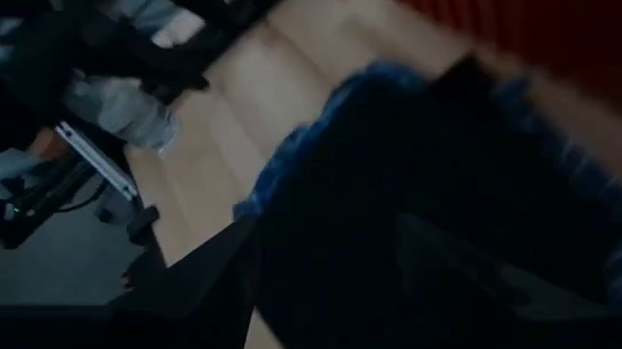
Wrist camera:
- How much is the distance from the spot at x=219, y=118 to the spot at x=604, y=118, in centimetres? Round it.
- about 47 centimetres
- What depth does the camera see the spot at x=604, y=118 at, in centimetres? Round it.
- about 37 centimetres
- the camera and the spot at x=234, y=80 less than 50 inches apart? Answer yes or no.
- yes
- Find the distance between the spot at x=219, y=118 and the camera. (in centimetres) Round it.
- about 57 centimetres
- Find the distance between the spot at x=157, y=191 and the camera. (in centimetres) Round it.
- about 57 centimetres
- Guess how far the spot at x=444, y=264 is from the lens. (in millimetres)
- about 80 millimetres
